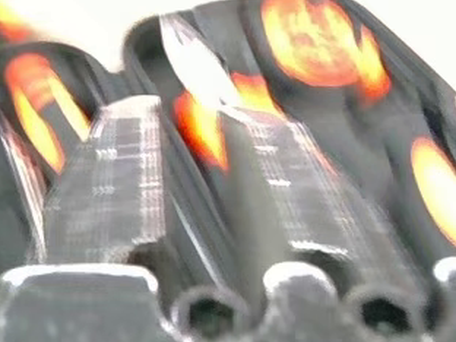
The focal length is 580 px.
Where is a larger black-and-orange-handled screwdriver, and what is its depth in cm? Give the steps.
Position in the image: (53, 120)
Edge pixels: (19, 126), (69, 94)
Size in the image = sqrt((69 - 19)^2 + (126 - 94)^2) = 59 px
True size ≈ 2.4 cm
Depth = focal length * true size / size in the image = 580 * 2.4 / 59 = 23.6 cm
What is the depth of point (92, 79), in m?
0.242
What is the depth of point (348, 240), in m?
0.063
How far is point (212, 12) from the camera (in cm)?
27.4
